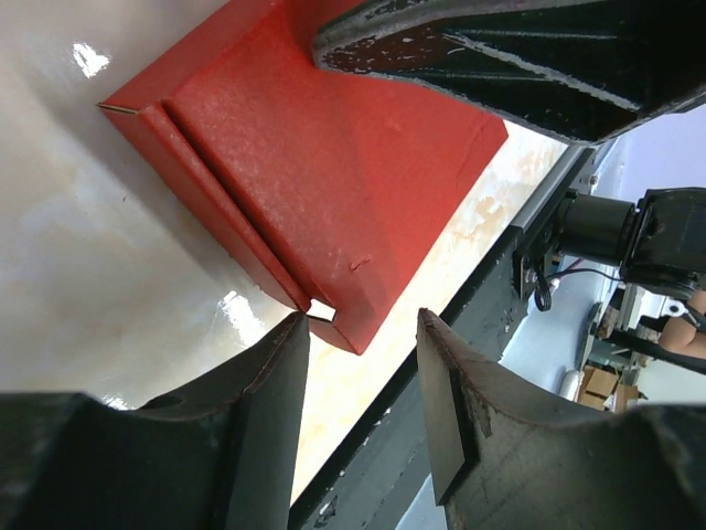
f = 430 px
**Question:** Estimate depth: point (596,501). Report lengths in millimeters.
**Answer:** About 41 millimeters.

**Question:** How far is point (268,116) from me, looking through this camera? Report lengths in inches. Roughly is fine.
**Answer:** About 4 inches.

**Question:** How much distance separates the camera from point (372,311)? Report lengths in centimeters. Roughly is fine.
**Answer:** About 15 centimeters.

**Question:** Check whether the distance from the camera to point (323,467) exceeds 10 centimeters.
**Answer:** Yes.

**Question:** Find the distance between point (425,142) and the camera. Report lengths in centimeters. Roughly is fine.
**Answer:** About 16 centimeters.

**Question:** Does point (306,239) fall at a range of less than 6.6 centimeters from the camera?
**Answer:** No.

